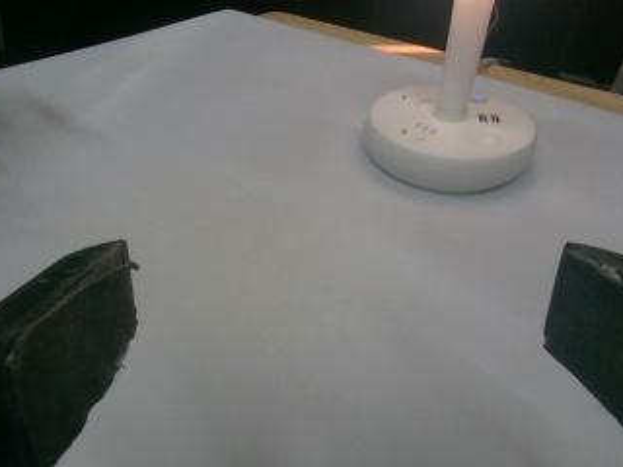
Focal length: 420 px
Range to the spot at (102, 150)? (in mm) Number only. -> 332
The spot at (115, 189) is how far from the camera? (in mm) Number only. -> 293
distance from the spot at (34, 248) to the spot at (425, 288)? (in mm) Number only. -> 230
